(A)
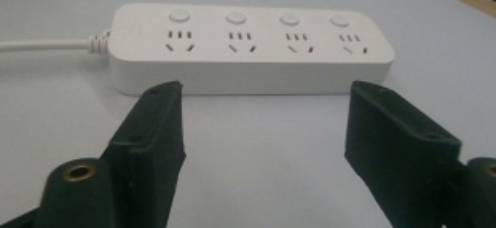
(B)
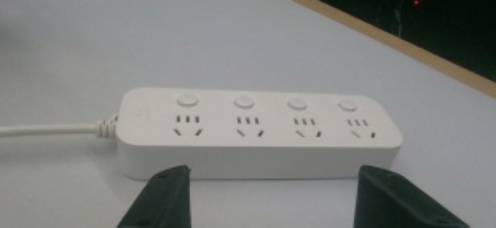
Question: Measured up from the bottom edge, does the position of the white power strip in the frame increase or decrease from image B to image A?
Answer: increase

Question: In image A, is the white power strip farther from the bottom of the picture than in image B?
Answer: yes

